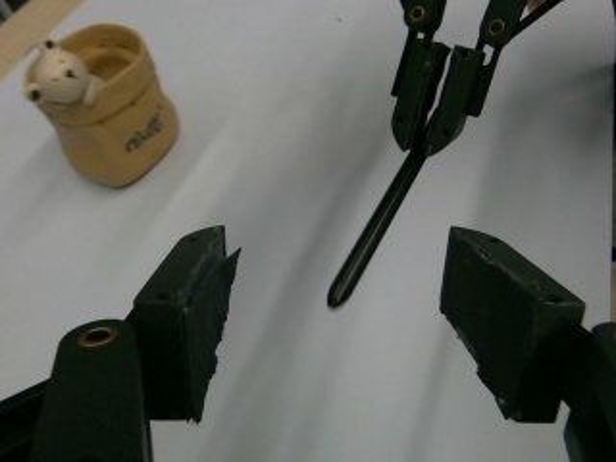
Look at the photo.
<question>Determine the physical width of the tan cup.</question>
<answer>7 cm</answer>
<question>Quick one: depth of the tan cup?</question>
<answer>26 cm</answer>
